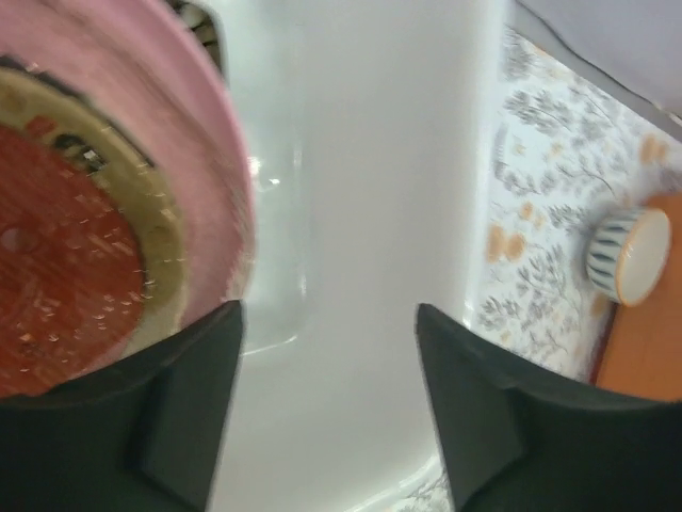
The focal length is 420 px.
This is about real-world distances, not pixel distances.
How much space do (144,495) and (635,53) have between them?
51.0cm

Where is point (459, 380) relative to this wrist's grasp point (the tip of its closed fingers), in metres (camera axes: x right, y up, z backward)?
(0.031, -0.010, 0.052)

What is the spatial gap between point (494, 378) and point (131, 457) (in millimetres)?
67

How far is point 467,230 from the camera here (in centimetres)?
18.8

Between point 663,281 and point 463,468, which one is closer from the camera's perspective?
point 463,468

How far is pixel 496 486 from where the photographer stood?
7.7cm

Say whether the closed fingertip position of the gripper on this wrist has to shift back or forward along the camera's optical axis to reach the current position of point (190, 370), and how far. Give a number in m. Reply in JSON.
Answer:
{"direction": "back", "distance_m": 0.055}

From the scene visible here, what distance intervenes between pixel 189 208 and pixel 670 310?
56.7 cm

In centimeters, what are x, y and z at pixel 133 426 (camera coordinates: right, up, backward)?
(-3.3, -2.7, -6.9)

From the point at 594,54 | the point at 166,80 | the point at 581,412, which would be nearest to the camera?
the point at 581,412

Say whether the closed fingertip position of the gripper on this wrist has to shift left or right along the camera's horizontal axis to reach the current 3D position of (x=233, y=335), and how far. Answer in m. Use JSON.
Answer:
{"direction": "left", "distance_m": 0.031}

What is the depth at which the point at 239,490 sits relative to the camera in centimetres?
20.7

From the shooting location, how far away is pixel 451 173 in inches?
7.26

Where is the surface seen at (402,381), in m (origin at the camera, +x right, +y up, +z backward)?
(0.039, -0.067, -0.232)

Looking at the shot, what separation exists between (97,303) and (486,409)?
0.485ft

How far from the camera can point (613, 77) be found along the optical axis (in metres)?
0.442

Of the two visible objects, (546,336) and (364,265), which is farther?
(546,336)

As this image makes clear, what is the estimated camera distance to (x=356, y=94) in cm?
21.5

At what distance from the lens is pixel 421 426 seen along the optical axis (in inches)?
8.84

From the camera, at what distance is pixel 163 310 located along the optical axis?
18.0 cm

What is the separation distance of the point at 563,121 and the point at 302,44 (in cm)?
30.0

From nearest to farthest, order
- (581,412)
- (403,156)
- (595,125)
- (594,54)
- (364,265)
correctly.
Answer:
1. (581,412)
2. (403,156)
3. (364,265)
4. (594,54)
5. (595,125)

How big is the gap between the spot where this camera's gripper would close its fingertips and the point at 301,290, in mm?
144

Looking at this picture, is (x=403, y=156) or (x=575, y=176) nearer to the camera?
(x=403, y=156)

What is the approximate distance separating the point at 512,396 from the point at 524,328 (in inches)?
17.46

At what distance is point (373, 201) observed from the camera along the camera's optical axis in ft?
0.734

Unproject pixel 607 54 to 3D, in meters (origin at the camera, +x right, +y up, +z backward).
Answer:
(0.268, 0.199, -0.401)
